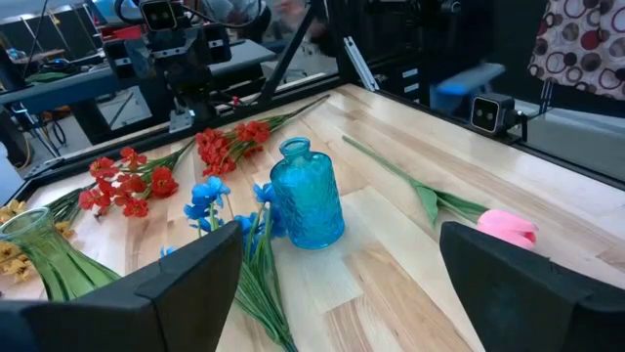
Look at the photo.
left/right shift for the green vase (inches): left by 8.3
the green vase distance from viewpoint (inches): 10.2
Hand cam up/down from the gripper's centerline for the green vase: down
